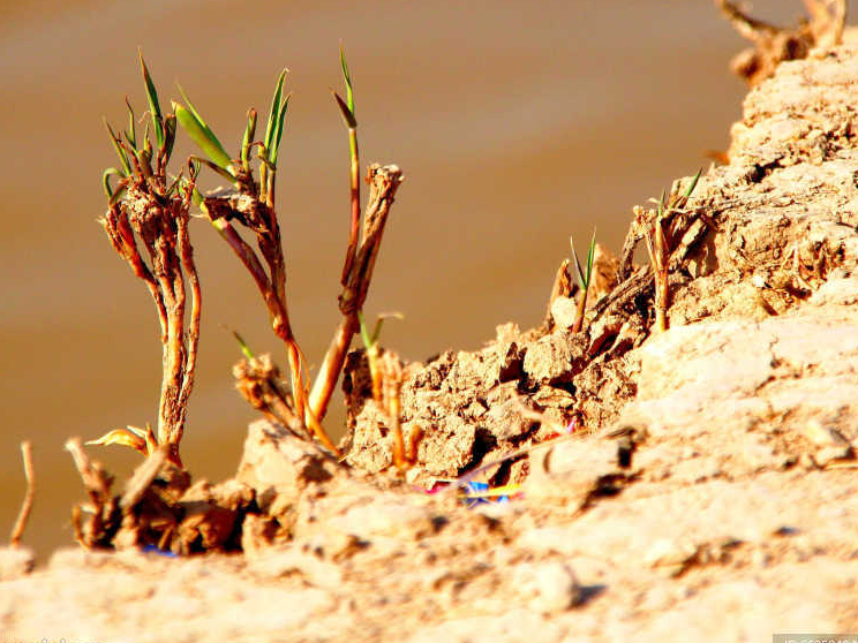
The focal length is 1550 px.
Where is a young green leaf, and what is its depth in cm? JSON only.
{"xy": [152, 100], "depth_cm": 56.0}
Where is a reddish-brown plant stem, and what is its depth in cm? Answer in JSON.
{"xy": [356, 284], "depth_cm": 57.6}
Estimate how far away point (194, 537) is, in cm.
48.2
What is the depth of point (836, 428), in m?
0.48
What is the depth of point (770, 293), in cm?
56.9
